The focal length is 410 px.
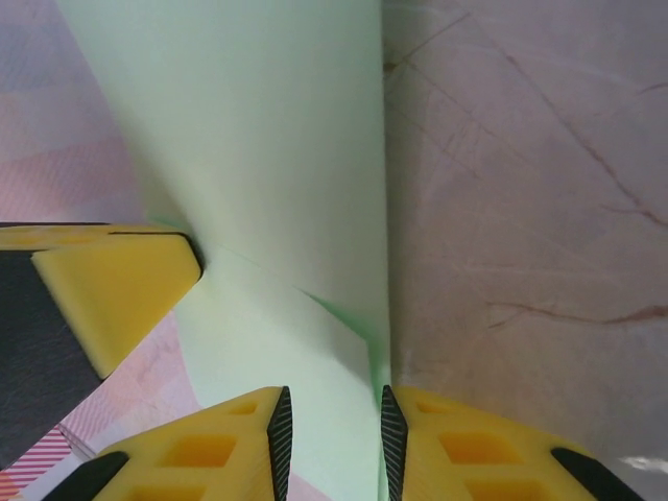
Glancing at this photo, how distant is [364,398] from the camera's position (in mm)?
109

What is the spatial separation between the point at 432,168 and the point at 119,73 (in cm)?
9.6

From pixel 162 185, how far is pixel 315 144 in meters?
0.065

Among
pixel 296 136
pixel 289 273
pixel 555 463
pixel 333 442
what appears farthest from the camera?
pixel 333 442

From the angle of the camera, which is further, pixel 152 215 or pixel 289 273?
pixel 152 215

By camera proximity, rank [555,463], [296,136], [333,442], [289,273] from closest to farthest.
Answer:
[555,463], [296,136], [289,273], [333,442]

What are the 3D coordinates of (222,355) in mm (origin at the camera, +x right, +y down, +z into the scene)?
(-39, 38, 152)

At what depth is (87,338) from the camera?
10.0 cm

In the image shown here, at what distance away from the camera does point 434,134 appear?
0.066m

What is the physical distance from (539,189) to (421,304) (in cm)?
3.3

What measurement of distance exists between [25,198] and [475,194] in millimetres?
244

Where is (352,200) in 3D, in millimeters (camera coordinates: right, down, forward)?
(5, -10, 83)

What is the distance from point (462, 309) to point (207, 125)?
0.073 meters

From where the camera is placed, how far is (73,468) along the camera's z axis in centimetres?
63.0

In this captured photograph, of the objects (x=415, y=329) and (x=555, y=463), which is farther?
(x=415, y=329)

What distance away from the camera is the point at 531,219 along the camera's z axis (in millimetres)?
63

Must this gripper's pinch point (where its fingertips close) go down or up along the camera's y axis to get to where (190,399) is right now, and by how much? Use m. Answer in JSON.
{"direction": "down", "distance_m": 0.035}

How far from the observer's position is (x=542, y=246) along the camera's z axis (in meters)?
0.064

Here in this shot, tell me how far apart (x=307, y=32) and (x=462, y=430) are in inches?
2.93

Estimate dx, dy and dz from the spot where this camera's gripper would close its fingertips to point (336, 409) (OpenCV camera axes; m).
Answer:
(0.001, 0.011, 0.027)

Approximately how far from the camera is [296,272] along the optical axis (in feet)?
0.342

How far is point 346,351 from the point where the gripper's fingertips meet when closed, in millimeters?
16

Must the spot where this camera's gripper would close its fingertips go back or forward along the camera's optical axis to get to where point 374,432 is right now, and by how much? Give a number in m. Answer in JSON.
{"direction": "forward", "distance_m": 0.020}

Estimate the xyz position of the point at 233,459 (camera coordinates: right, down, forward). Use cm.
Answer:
(-1.4, 3.1, 6.1)

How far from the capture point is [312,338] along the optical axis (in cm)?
11.2

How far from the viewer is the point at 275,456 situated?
2.94 inches
